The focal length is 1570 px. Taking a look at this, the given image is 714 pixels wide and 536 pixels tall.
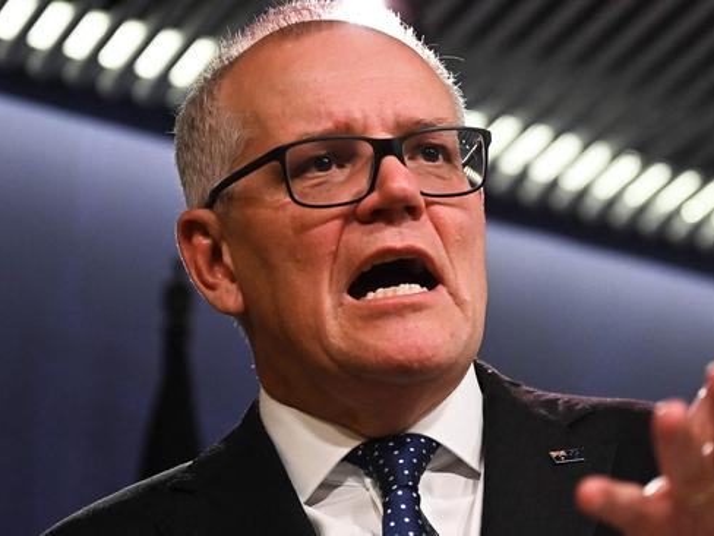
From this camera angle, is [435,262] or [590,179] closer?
[435,262]

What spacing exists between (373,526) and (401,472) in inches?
3.7

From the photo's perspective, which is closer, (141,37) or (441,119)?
(441,119)

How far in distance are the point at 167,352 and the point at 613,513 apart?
13.0 ft

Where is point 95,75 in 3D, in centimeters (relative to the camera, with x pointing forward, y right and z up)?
(530, -89, 65)

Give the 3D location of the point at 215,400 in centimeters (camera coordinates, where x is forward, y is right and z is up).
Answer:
(575, -52, -49)

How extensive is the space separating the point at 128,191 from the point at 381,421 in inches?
138

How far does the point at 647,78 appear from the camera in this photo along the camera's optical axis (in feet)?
17.5

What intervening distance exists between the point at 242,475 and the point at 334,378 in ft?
0.84

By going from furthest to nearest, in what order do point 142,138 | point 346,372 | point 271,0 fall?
point 142,138
point 271,0
point 346,372

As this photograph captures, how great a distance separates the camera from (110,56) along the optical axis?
5.19 m

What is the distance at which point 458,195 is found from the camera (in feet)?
7.80

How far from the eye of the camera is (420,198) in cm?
232

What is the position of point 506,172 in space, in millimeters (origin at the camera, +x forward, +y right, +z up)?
(5872, 561, 359)

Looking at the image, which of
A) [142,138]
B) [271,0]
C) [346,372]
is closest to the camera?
[346,372]

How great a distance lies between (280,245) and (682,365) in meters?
4.40

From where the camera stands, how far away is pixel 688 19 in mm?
5118

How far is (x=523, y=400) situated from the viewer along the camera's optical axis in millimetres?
2473

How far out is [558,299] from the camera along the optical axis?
645cm

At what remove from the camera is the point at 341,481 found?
2.38m

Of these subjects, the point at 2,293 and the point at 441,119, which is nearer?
the point at 441,119

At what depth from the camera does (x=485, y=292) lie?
7.83 ft

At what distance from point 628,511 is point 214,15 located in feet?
11.9
